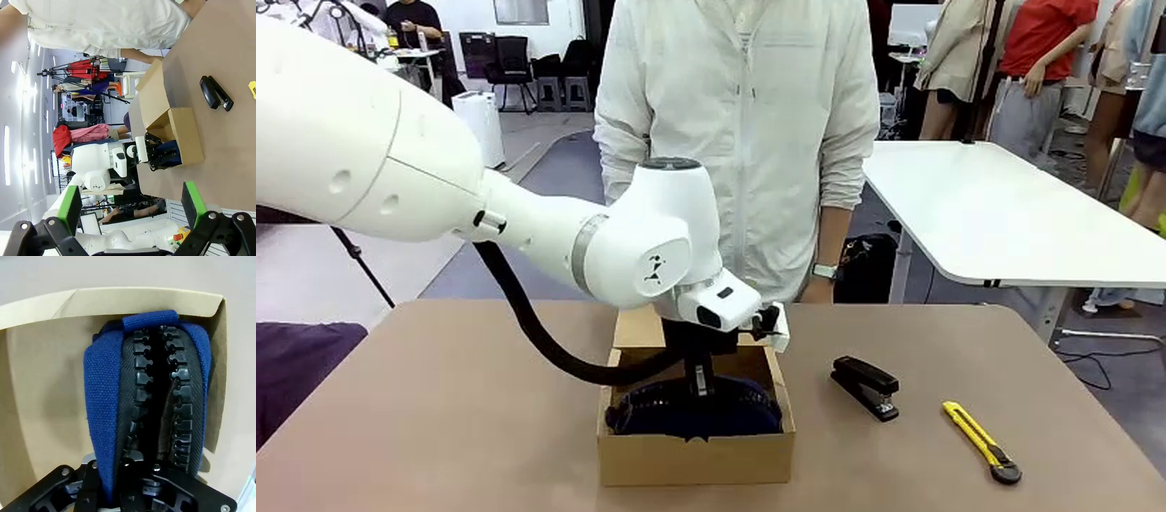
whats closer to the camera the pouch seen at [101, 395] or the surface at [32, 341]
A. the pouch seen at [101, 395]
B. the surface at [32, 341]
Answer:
A
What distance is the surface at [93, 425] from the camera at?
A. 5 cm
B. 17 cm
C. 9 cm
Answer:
C
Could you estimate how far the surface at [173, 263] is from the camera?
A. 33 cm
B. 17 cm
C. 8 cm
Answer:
B
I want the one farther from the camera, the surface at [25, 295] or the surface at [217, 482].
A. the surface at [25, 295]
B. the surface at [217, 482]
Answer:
B
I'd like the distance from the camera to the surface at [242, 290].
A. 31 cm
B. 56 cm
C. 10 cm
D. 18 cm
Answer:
D
